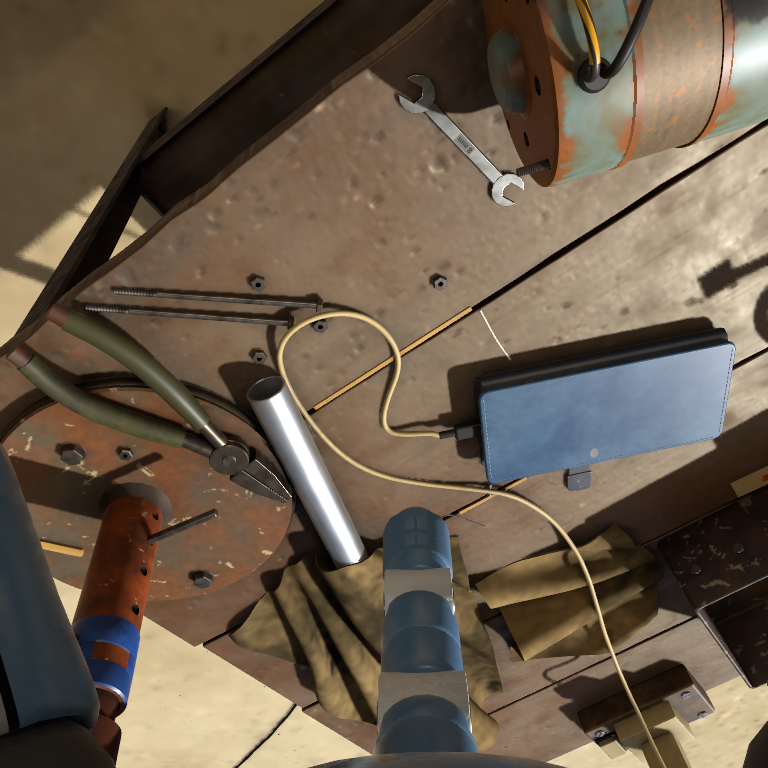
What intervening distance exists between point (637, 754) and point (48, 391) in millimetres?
651

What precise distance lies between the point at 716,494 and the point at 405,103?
1.300ft

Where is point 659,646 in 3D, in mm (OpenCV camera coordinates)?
(265, 252, 662)

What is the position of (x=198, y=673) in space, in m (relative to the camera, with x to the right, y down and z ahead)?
(-0.462, 0.721, 1.715)

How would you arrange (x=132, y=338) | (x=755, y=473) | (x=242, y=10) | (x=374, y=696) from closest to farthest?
(x=132, y=338) < (x=755, y=473) < (x=374, y=696) < (x=242, y=10)

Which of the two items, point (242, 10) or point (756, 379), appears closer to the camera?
point (756, 379)

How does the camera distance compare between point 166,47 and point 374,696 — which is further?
point 166,47

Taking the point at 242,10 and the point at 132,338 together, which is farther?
the point at 242,10

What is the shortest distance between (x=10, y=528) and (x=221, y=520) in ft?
1.440

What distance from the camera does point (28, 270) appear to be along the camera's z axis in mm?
1078

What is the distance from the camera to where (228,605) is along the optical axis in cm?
55.4

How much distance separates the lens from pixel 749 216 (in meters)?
0.411

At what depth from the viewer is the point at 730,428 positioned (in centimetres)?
50.8

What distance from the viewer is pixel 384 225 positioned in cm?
38.7

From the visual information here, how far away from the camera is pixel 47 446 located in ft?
1.412

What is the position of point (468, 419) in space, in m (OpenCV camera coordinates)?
(0.058, 0.024, 0.474)

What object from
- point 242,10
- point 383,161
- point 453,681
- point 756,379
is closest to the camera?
point 453,681

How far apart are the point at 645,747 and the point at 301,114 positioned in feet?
2.159

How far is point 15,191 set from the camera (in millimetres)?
1008

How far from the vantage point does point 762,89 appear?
27.0cm

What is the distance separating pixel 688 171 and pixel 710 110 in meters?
0.126

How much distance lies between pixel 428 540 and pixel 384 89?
253mm

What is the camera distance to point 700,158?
1.268 feet
